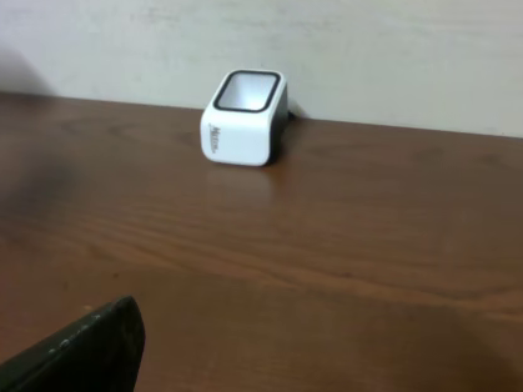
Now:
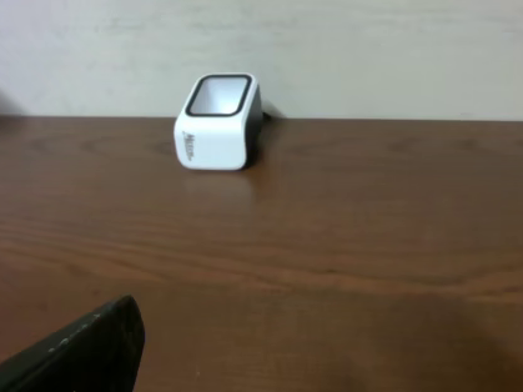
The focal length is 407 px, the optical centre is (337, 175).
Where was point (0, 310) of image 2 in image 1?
[24, 284]
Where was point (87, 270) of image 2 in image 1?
[108, 253]
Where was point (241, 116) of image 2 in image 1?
[268, 113]
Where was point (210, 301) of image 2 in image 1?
[226, 294]
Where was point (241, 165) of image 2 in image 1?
[264, 162]
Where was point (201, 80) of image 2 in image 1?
[230, 75]
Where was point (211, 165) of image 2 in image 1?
[234, 159]
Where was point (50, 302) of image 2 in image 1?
[71, 281]
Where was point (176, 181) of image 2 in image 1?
[199, 173]
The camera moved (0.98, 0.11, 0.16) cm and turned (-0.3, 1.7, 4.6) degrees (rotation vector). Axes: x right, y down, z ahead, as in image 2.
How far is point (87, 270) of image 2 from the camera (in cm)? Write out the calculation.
Match in image 1: (108, 253)
Lens distortion: small
With the camera's turn undone = (108, 253) rotated by (0.3, -1.7, -4.6) degrees = (99, 271)
Parallax in x = 99 - 87 = 12 px
Pixels from centre = 99 - 337 = -238 px
Depth = (focal length · move right - pixels from centre · move ahead) / parallax = (407 · 0.98 - (-238) · 0.16) / 12 = (398.86 - (-38.08)) / 12 = 436.94 / 12 = 36.4 cm
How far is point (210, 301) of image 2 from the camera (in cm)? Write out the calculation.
Match in image 1: (226, 294)
Lens distortion: small
With the camera's turn undone = (226, 294) rotated by (0.3, -1.7, -4.6) degrees = (223, 302)
Parallax in x = 223 - 210 = 13 px
Pixels from centre = 223 - 337 = -114 px
Depth = (focal length · move right - pixels from centre · move ahead) / parallax = (407 · 0.98 - (-114) · 0.16) / 13 = (398.86 - (-18.24)) / 13 = 417.1 / 13 = 32.1 cm
